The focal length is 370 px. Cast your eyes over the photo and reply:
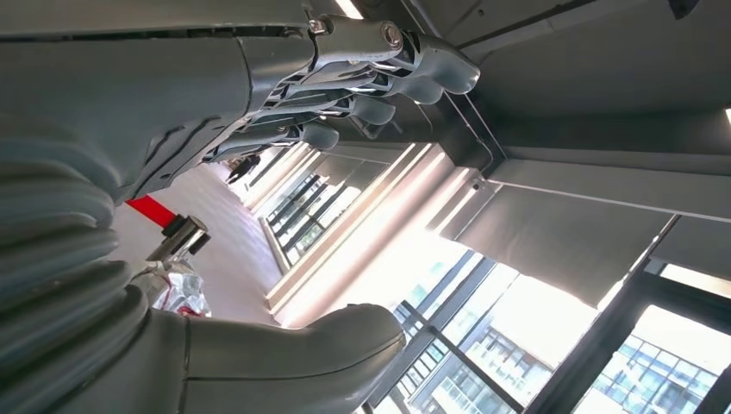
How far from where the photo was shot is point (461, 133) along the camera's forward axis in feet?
7.049
